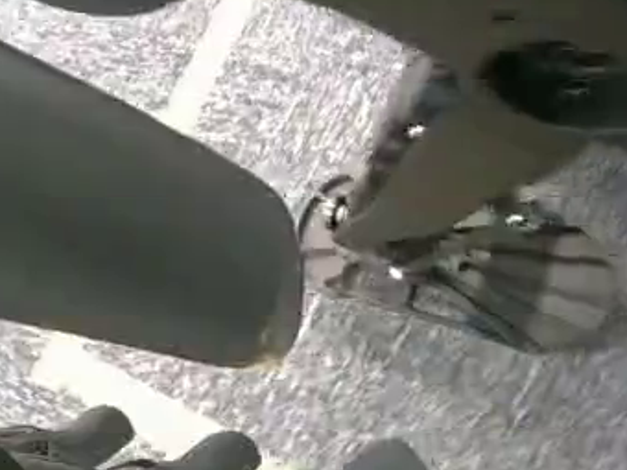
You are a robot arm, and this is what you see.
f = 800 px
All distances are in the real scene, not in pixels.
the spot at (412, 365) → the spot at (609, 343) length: 6.0 inches
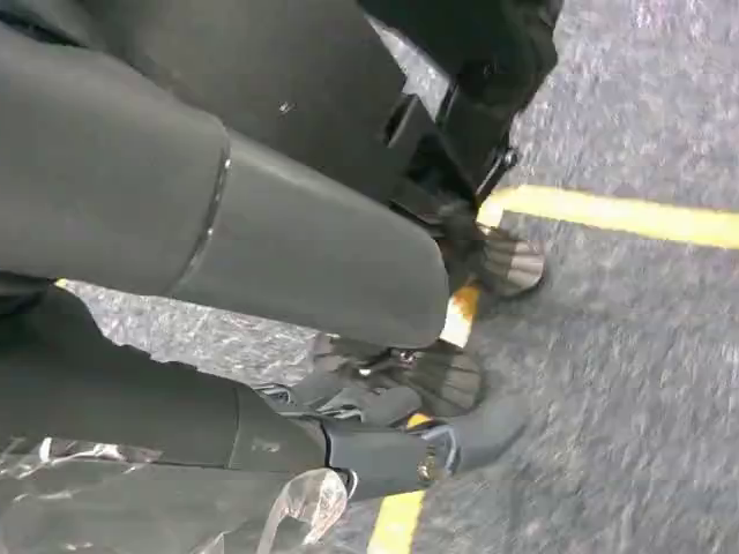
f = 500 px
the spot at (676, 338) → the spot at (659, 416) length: 4.1 inches
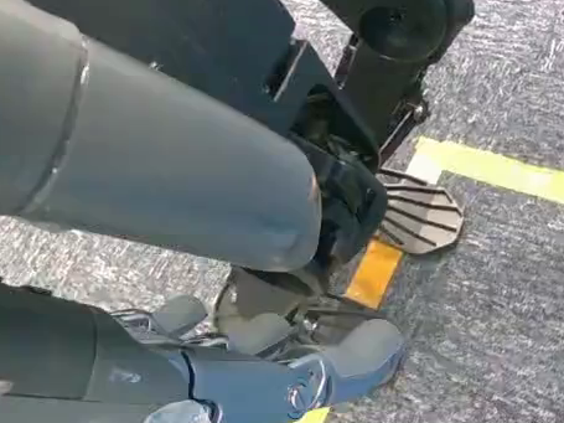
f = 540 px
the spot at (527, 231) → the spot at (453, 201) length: 3.8 inches
